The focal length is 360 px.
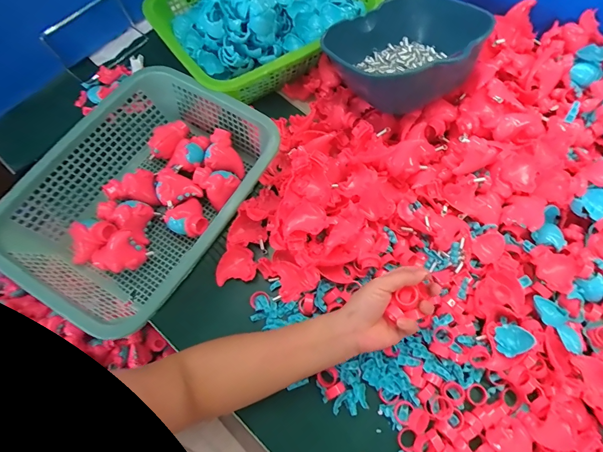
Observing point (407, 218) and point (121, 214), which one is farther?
point (121, 214)

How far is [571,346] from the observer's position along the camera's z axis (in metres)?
0.42

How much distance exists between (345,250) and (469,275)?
0.17 metres

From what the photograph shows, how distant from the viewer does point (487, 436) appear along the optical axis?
414 millimetres

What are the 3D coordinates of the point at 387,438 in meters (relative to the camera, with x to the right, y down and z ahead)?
(0.108, 0.264, 0.442)

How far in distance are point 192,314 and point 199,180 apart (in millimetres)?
198

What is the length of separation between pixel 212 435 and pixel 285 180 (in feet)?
1.22

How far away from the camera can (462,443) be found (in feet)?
1.36

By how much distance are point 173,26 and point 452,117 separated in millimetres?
507

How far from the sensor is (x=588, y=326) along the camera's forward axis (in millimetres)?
448

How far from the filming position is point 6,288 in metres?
1.00

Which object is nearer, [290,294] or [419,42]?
[290,294]

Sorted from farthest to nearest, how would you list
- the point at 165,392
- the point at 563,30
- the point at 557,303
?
the point at 563,30
the point at 557,303
the point at 165,392

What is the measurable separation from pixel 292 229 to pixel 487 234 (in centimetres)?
26.9

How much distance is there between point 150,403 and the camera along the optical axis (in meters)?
0.40

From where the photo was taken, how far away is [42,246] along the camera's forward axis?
21.51 inches

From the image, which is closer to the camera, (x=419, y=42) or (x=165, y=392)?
(x=165, y=392)

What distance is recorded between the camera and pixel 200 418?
42.6cm

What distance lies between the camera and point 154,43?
71.2cm

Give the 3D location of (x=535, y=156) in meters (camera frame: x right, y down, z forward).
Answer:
(0.328, -0.098, 0.477)

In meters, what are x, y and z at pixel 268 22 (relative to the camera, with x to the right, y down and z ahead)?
(-0.047, -0.310, 0.559)

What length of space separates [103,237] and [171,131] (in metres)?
0.18

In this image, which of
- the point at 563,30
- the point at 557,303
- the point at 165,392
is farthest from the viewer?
the point at 563,30
